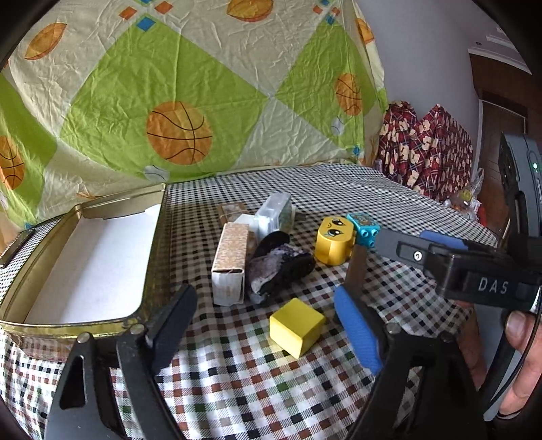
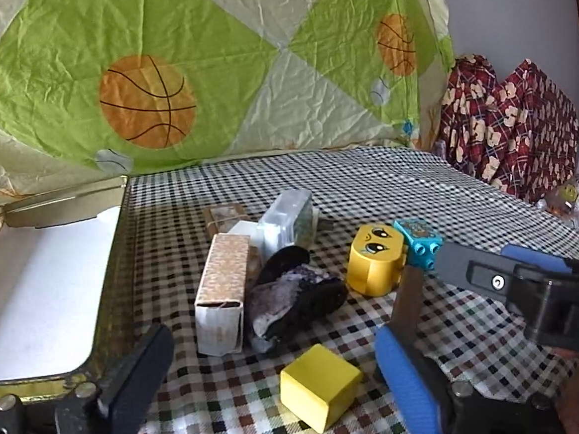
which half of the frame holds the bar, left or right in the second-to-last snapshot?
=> Right
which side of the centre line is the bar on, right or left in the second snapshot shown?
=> Right
